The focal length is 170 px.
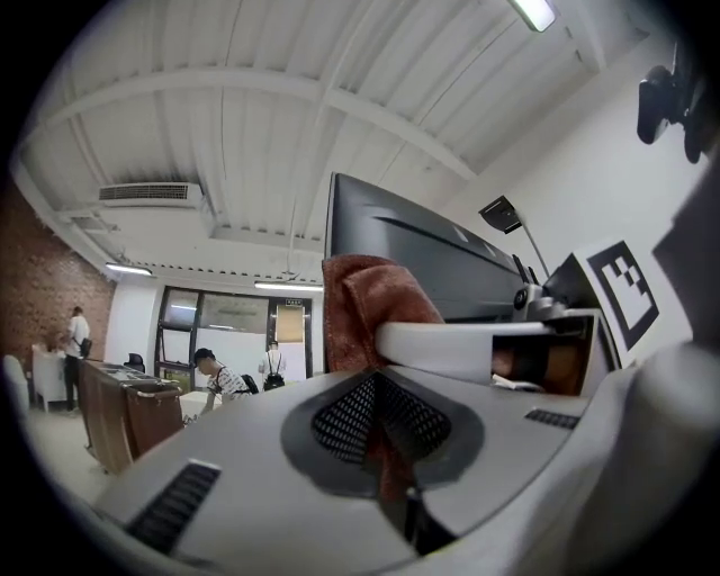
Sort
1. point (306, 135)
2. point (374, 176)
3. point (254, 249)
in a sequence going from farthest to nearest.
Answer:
point (254, 249)
point (374, 176)
point (306, 135)

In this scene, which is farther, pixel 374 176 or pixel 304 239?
pixel 304 239

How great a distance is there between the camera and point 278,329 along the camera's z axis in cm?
293.6

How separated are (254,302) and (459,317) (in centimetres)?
370.1

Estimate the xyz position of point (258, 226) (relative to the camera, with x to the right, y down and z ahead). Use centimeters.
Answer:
(-134.6, -73.5, 185.0)

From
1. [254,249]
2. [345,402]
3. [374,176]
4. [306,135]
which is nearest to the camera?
[345,402]

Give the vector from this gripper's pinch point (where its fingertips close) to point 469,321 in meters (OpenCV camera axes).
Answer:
(0.147, 0.000, 0.118)

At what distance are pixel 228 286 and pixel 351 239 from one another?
3734 millimetres

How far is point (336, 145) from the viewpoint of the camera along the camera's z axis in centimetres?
111.3

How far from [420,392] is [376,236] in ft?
0.585

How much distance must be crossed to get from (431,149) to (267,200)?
5.318 ft

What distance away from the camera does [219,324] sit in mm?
2635

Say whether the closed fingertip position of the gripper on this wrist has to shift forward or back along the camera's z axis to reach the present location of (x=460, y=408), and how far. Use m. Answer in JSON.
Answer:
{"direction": "back", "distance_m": 0.053}

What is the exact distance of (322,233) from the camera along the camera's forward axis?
2130 mm

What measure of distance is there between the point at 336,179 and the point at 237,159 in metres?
1.559

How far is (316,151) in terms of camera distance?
44.61 inches

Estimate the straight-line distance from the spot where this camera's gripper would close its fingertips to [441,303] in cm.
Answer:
13.9

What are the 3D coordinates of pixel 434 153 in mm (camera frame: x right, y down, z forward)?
(558, -1073, 1116)

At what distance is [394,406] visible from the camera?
3.39 inches

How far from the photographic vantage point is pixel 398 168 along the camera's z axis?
52.84 inches

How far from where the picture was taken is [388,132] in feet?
3.385

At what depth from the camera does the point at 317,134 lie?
39.45 inches

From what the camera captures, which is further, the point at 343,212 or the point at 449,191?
the point at 449,191

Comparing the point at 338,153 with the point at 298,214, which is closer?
the point at 338,153

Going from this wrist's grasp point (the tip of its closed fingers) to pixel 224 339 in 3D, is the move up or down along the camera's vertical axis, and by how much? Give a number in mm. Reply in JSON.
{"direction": "down", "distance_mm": 968}

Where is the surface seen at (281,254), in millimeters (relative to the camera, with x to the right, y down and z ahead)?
(-1235, -450, 2319)

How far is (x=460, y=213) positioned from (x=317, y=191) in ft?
4.981
